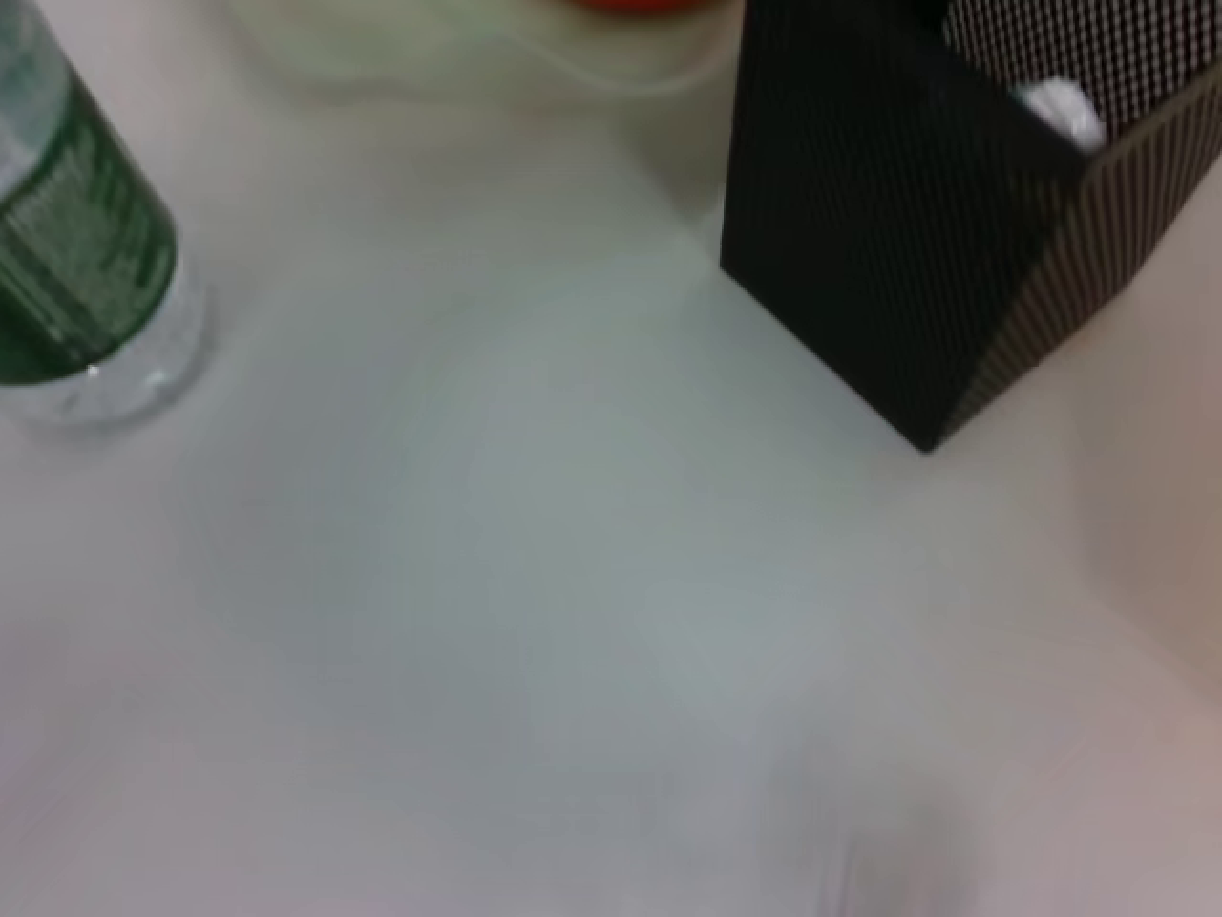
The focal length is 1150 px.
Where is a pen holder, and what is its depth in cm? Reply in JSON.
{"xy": [955, 230], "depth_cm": 20.6}
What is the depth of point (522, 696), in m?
0.245
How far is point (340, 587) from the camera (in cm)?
25.7
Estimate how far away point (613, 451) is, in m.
0.268
